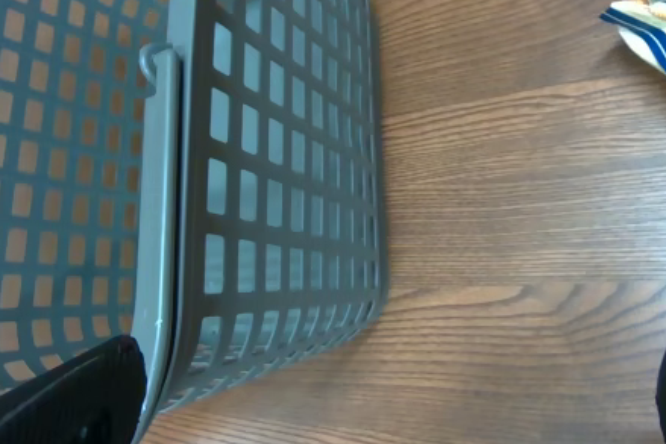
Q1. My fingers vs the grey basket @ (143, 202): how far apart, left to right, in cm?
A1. Roughly 9.7 centimetres to the left for the grey basket @ (143, 202).

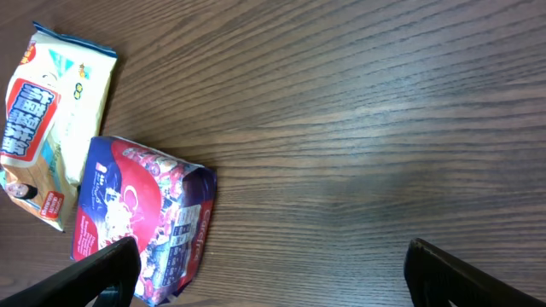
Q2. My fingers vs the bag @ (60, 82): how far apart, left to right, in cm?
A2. Roughly 24.0 centimetres to the left for the bag @ (60, 82).

